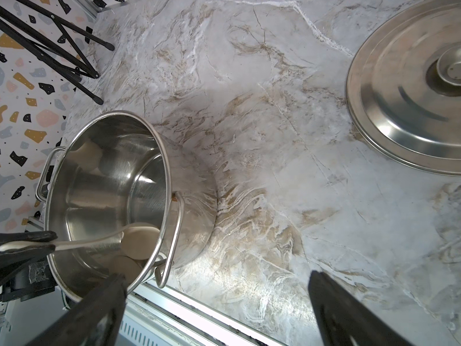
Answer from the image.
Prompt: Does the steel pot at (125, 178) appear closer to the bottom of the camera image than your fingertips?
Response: no

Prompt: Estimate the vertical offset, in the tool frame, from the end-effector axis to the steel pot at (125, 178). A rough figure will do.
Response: down by 13 cm

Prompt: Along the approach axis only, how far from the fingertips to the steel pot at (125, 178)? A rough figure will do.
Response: about 33 cm

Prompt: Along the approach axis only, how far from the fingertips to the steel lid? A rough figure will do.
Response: about 24 cm

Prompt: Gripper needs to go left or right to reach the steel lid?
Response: right

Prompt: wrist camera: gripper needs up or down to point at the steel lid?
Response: up

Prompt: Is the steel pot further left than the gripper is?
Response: yes

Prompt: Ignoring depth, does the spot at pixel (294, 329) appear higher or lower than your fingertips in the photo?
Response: lower

